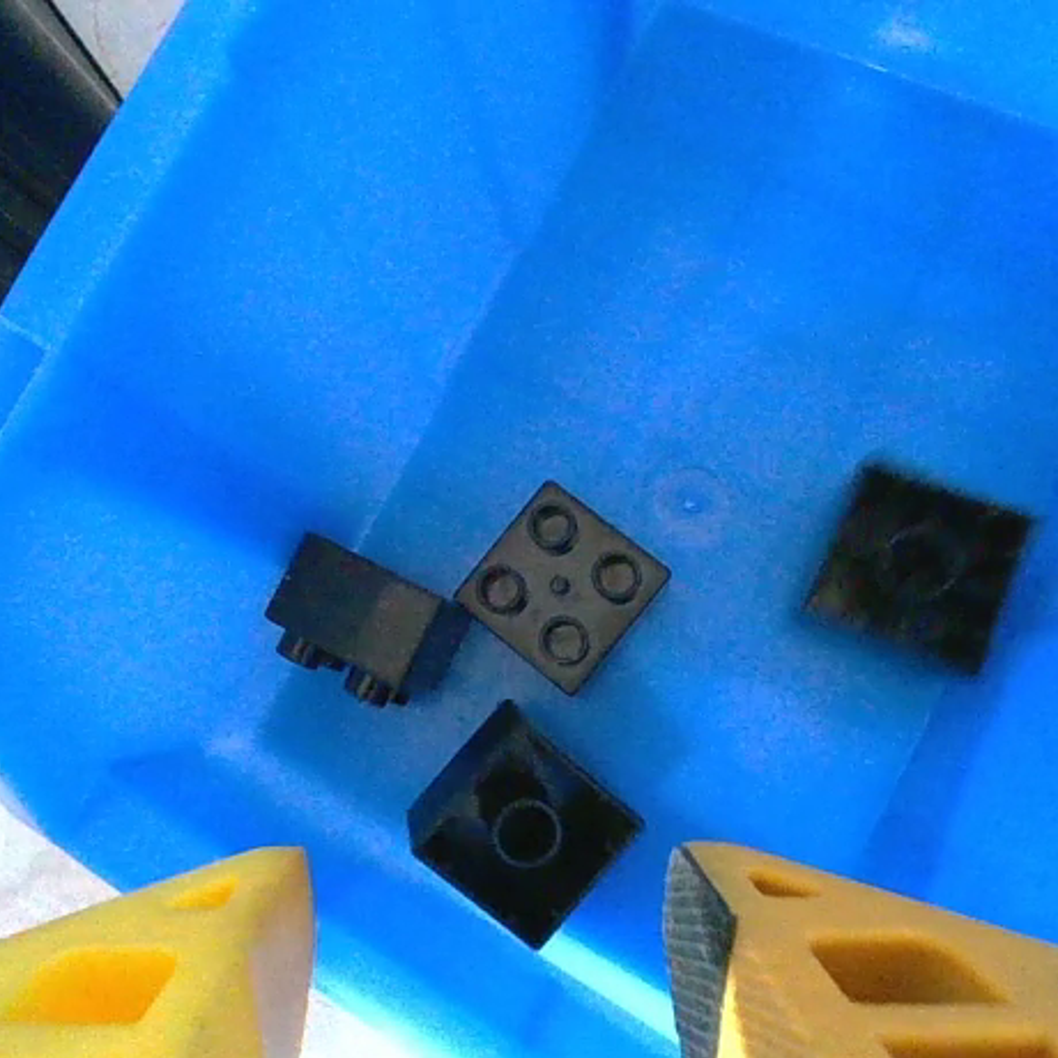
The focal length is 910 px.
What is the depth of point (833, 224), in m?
0.200
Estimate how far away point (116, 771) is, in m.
0.165
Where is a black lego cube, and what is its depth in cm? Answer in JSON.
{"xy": [516, 826], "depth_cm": 13.8}
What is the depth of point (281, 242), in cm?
13.4
